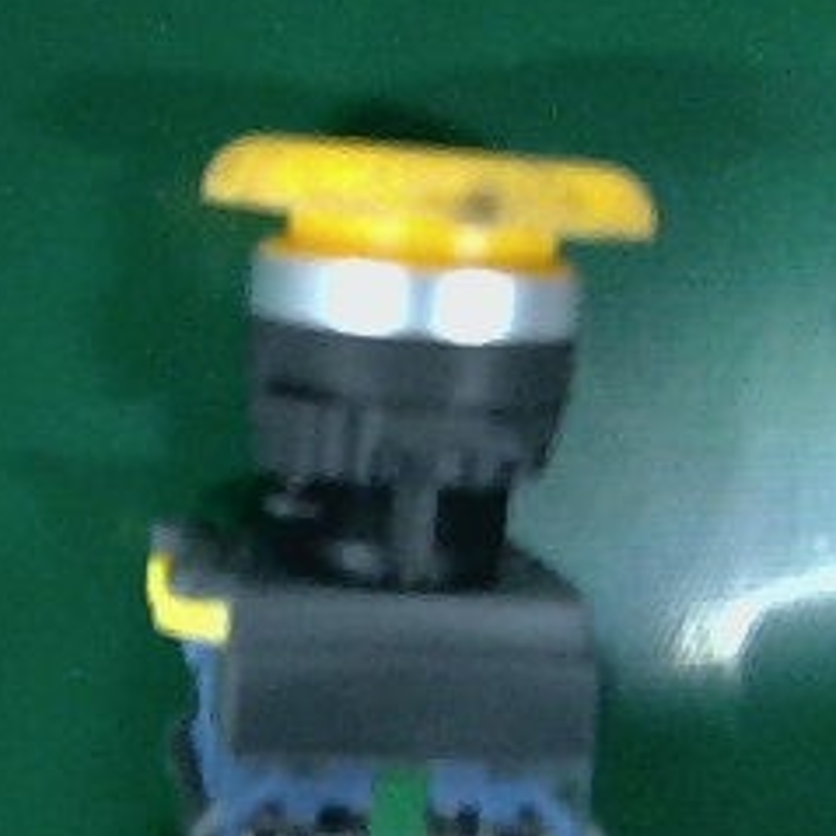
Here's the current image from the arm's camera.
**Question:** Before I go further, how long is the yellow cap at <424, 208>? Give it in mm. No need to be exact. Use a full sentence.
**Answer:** Measured end to end, the yellow cap at <424, 208> is approximately 43 mm.

